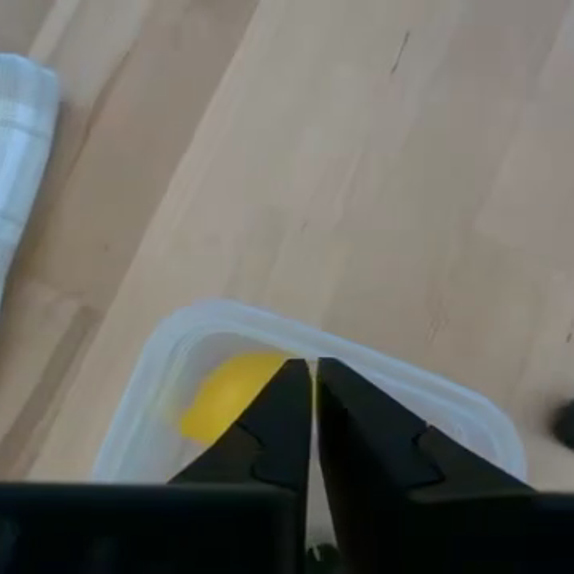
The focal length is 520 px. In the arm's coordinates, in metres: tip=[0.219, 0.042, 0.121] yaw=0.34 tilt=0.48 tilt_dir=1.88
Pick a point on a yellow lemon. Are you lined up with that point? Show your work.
Yellow lemon: pixel (233, 385)
Going straight down, the gripper lands at: (270, 370)
Gap right in the picture ~ -0.016 m
Gap up in the picture ~ -0.005 m
Picture right, in the arm's axes = (cos(yaw), sin(yaw)) = (cos(0.34), sin(0.34)) = (0.943, 0.333)
Picture up, in the arm's axes = (-sin(yaw), cos(yaw)) = (-0.333, 0.943)
Move = gap right * picture right + gap up * picture up = -0.016 * (0.943, 0.333) + (-0.005) * (-0.333, 0.943) = (-0.013, -0.010) m
New position = tip + move = (0.219, 0.042) + (-0.013, -0.010) = (0.206, 0.032) m
Length of the move = sqrt((-0.013)**2 + (-0.010)**2) = 0.016 m
Lined up (within 0.02 m)? 0.016 < 0.02, so yes
